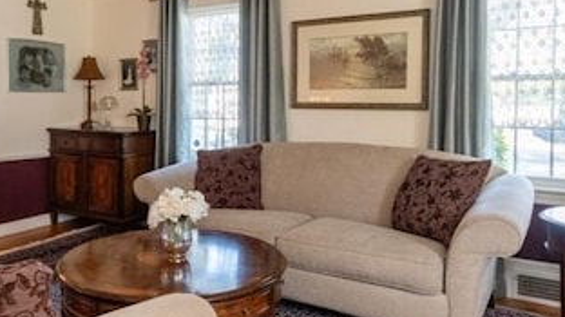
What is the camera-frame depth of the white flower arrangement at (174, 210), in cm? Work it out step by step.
Edges: (147, 213), (210, 206)
Physical size across the line of sight ~ 29.2 cm
Apparent size = sqrt((210 - 147)**2 + (213 - 206)**2) = 63 px
Focal length ~ 520 px
Depth = focal length * physical size / apparent size = 520 * 29.2 / 63 = 241.0 cm
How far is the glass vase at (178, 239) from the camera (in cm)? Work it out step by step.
Edges: (179, 219), (179, 264)
Physical size across the line of sight ~ 20.7 cm
Apparent size = 264 - 219 = 45 px
Depth = focal length * physical size / apparent size = 520 * 20.7 / 45 = 239.2 cm
